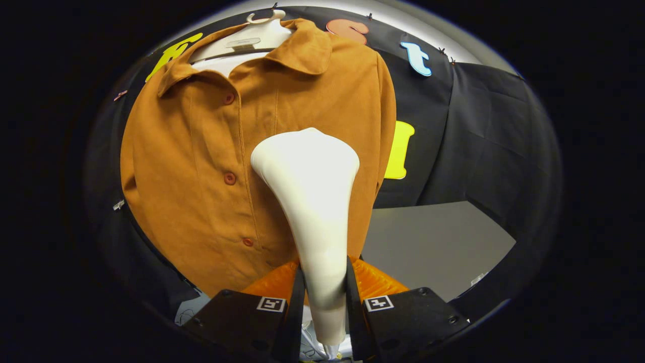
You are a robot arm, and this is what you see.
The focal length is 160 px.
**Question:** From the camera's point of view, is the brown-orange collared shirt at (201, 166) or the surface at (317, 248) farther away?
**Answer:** the brown-orange collared shirt at (201, 166)

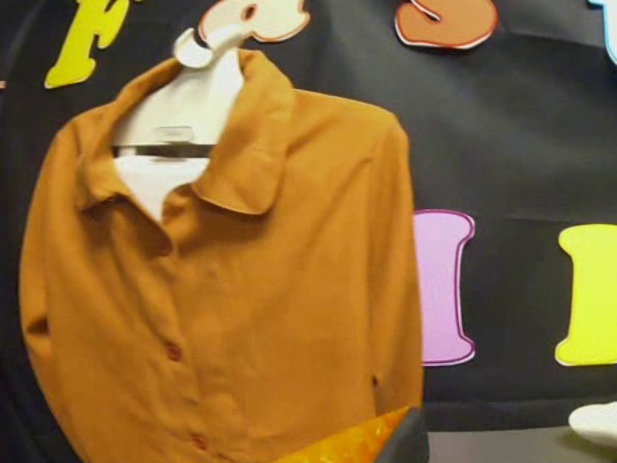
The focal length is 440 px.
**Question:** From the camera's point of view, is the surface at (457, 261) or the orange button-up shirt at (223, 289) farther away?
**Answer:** the surface at (457, 261)

